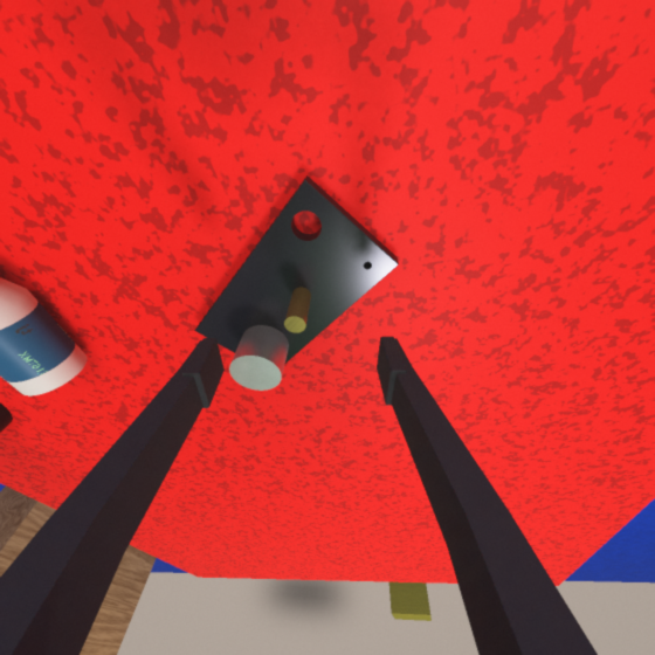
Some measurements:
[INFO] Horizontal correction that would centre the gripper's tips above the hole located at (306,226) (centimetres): 4cm
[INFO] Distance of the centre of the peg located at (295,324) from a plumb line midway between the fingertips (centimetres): 1cm
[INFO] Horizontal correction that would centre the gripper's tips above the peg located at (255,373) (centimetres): 6cm
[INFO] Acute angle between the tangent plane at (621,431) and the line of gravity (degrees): 90°
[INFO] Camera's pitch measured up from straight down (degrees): 40°
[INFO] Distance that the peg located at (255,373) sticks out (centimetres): 3cm
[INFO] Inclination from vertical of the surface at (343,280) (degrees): 90°
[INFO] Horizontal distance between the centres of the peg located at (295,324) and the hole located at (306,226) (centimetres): 4cm
